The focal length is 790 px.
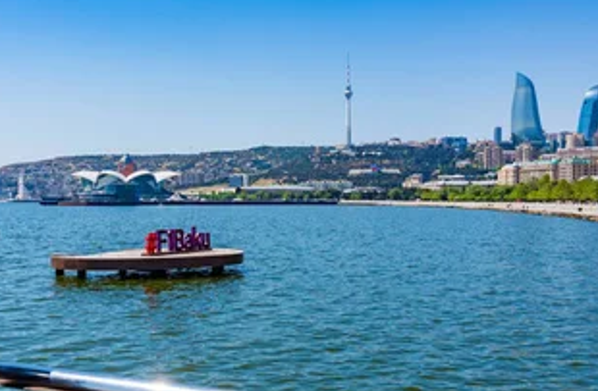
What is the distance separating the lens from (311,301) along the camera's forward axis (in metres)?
28.4

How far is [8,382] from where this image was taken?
2.20m

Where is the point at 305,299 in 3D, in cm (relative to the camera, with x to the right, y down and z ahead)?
(22, 384, 2900)

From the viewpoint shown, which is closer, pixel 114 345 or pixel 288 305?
pixel 114 345

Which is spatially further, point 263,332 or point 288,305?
point 288,305

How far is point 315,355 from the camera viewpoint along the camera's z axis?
18.4m

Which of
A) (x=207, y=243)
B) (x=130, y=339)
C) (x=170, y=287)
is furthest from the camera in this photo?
(x=207, y=243)

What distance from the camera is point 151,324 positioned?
23501 mm

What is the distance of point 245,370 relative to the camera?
16690 millimetres

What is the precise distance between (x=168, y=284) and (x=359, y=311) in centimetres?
1146

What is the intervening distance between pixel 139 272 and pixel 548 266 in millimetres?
22933

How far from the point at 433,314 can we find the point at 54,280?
61.5 feet

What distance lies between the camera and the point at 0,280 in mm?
35995

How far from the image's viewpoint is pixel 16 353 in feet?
60.9

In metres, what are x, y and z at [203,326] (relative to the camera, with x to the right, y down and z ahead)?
(-2.81, 3.87, 22.97)

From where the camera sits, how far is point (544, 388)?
15.8 m

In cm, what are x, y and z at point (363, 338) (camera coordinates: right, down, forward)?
(167, 377, 2091)

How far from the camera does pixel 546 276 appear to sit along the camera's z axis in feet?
131

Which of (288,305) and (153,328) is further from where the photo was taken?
(288,305)

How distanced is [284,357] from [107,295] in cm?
1441

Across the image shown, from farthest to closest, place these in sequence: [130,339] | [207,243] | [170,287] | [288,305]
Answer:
1. [207,243]
2. [170,287]
3. [288,305]
4. [130,339]

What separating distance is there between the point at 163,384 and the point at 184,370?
15179 mm

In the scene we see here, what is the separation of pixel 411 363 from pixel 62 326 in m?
10.8
